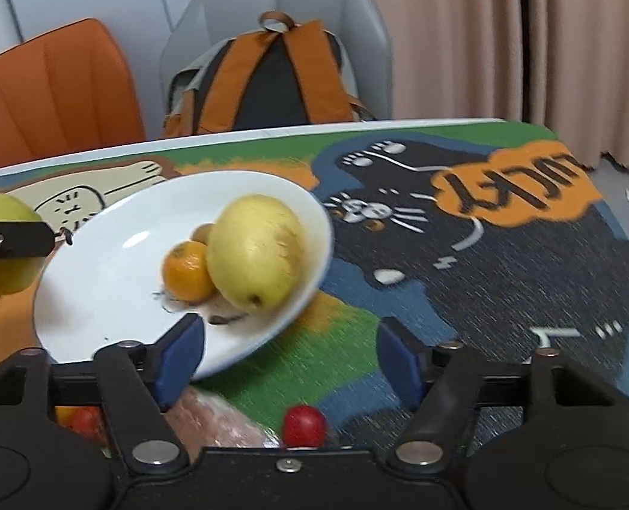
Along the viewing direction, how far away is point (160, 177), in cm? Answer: 45.7 centimetres
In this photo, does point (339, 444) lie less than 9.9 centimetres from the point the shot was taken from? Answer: No
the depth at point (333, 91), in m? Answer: 0.685 metres
